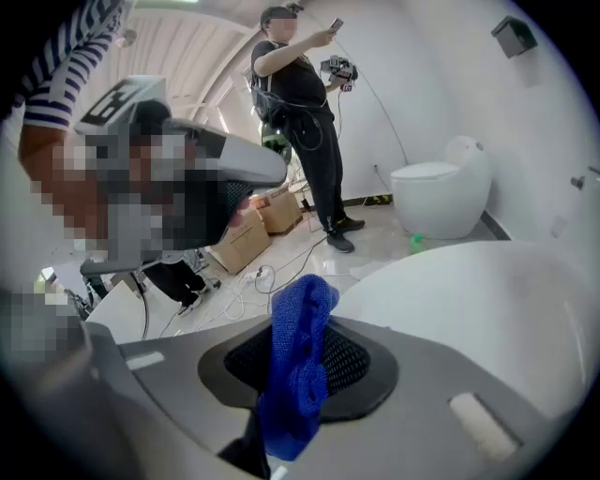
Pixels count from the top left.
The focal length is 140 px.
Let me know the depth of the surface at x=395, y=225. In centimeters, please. 106.4 centimeters
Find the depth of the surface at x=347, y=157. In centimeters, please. 149.4 centimeters
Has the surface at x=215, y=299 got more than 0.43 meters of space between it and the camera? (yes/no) Yes
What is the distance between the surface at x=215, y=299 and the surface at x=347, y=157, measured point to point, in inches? 79.8 inches
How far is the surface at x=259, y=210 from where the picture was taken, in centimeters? 167.0 centimeters
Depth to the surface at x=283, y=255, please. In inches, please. 51.7 inches
